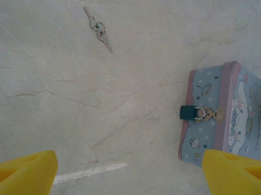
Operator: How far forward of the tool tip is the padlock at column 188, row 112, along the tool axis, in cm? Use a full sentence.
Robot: For the fingertips to be even with the padlock at column 188, row 112, the arm must advance 16.3 cm.
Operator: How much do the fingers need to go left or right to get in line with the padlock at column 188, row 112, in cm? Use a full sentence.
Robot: The left/right gap between the gripper fingers and the padlock at column 188, row 112 measures 10.1 cm right.
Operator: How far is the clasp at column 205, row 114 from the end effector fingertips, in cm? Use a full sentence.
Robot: From the fingertips, the distance to the clasp at column 205, row 114 comes to 19.6 cm.
